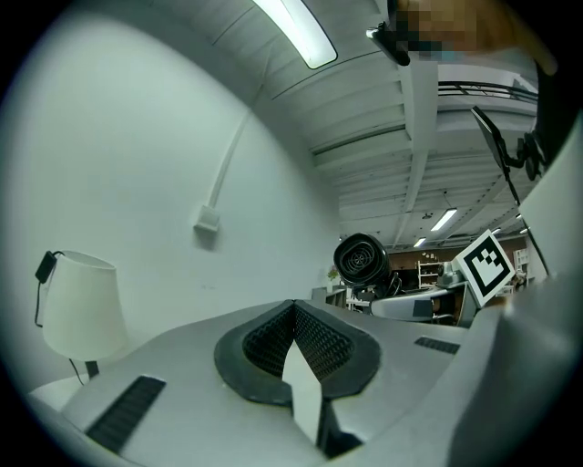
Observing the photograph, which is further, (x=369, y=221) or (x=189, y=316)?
(x=369, y=221)

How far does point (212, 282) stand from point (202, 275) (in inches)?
2.04

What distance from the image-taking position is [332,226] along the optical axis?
6.127ft

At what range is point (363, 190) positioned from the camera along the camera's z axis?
2.219m

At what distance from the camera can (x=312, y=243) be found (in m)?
1.304

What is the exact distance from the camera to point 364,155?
1269mm

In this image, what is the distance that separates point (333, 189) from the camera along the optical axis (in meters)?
2.198

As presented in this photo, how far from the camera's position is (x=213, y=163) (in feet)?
1.801

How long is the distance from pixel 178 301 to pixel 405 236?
5746 millimetres

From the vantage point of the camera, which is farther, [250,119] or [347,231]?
[347,231]

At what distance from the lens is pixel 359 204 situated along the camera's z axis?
2.713 metres

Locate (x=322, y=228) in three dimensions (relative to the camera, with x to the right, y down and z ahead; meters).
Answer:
(0.331, -0.057, 1.543)

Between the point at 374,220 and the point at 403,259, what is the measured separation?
9.319 feet

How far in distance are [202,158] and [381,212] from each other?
3.405 m

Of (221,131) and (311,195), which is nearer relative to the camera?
(221,131)

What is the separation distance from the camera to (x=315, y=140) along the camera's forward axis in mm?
1401

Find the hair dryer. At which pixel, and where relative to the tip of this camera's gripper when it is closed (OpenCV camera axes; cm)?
(361, 260), offset (7.7, -2.0, 4.9)

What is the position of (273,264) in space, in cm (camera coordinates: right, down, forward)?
(-11.8, 18.8, 82.6)
